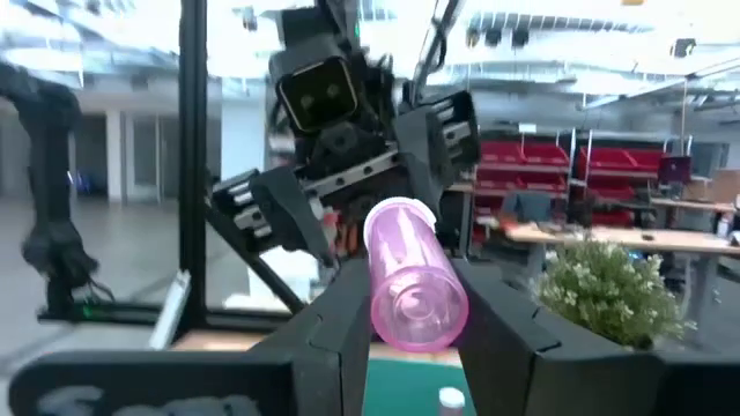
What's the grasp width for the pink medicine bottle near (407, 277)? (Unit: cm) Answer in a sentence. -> The pink medicine bottle near (407, 277) is roughly 2.0 centimeters across.
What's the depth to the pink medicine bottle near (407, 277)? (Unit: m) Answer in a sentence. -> Measured from the camera, the pink medicine bottle near (407, 277) is 0.086 meters away.
